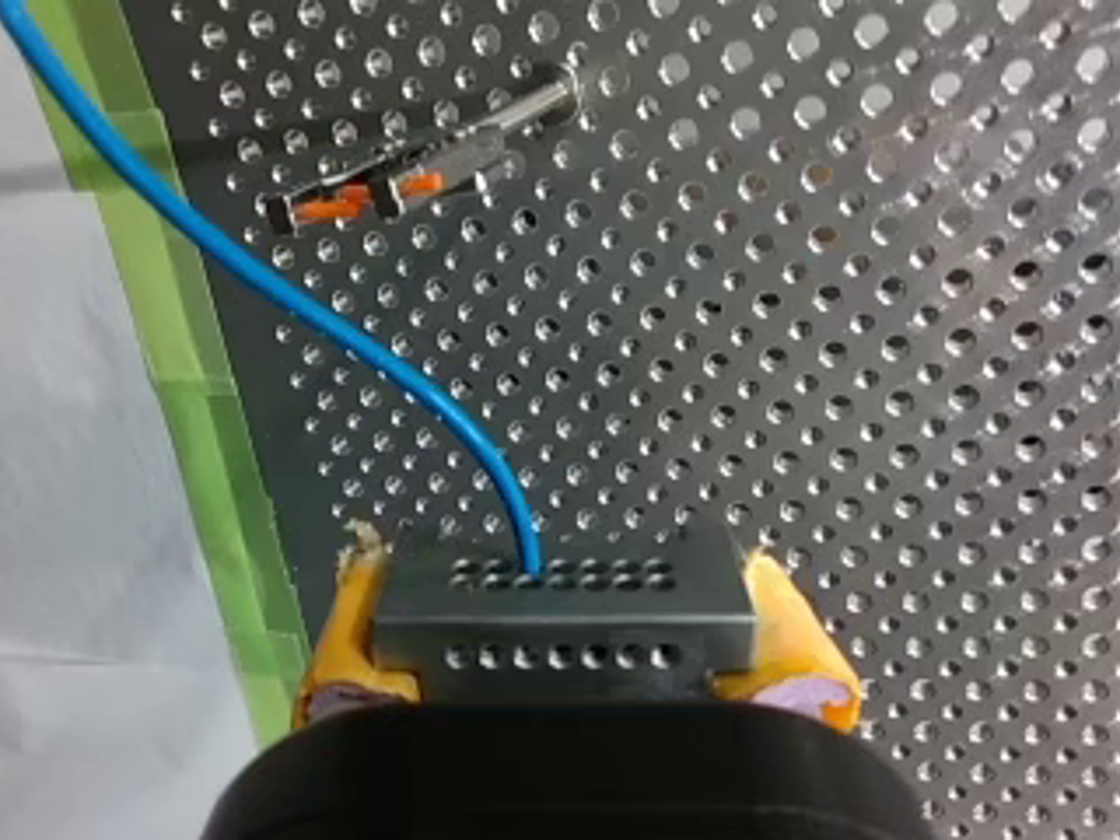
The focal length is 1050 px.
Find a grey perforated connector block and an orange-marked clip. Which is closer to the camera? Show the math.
Grey perforated connector block: pixel (561, 593), depth ≈ 11.6 cm
Orange-marked clip: pixel (411, 173), depth ≈ 20.9 cm
Depths: 11.6 < 20.9
Answer: grey perforated connector block
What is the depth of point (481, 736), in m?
0.08
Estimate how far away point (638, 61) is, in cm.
33.9
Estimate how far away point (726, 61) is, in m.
0.33
